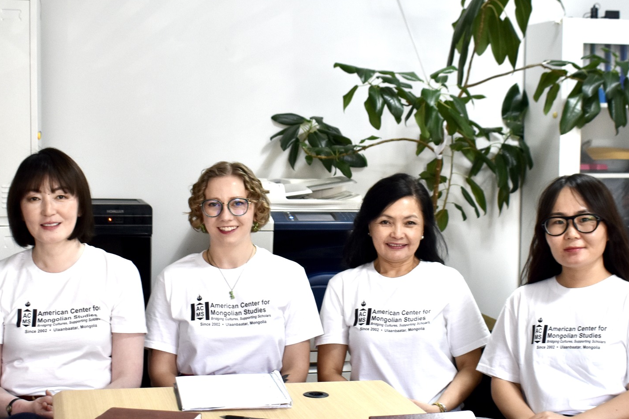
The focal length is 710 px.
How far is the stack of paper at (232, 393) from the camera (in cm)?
155.5
